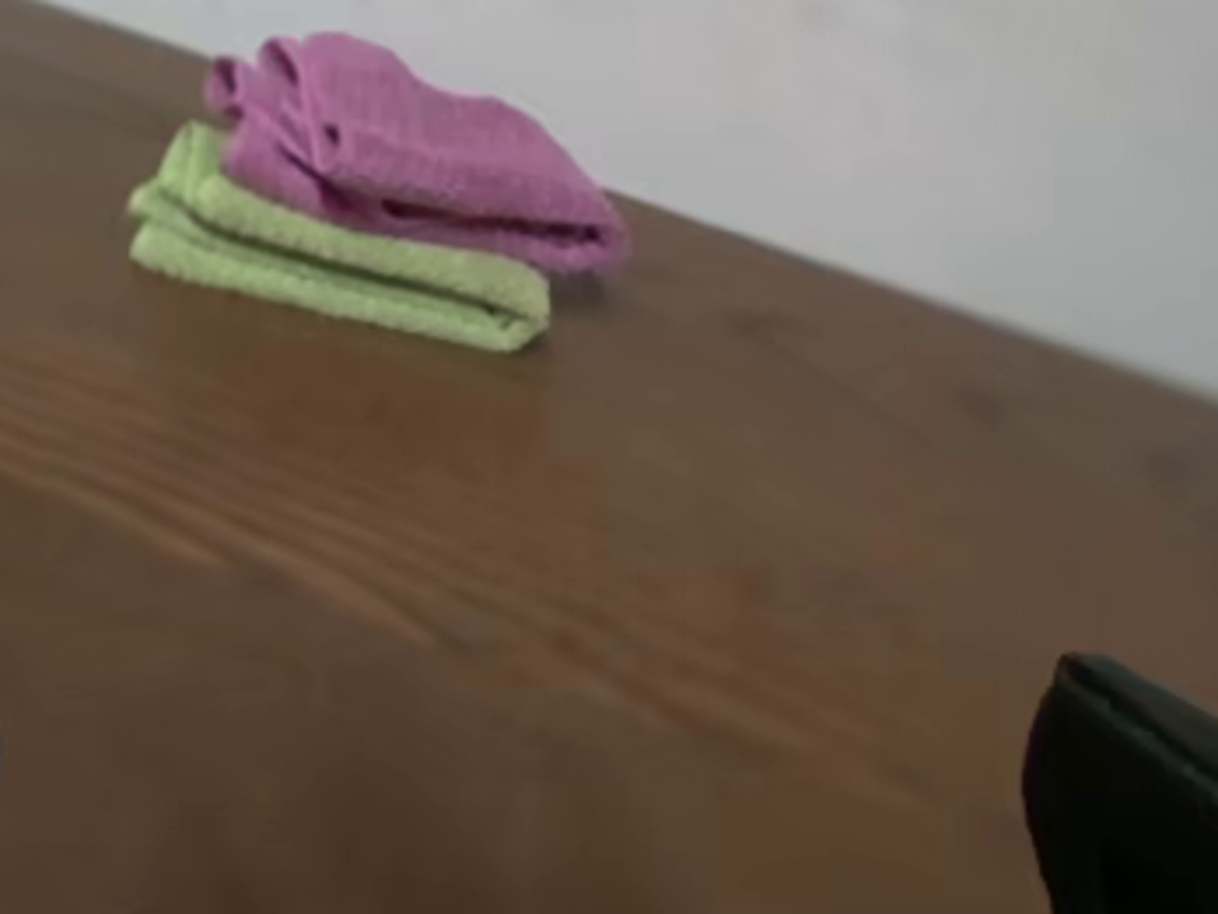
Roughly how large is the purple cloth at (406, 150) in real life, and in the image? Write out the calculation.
Physical size ≈ 18.3 cm
Edges: (208, 84), (620, 222)
Apparent size = √((620 - 208)² + (222 - 84)²) = 434 px
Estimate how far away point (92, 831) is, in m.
0.25
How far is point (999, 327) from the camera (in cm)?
60.9
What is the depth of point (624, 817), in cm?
28.9
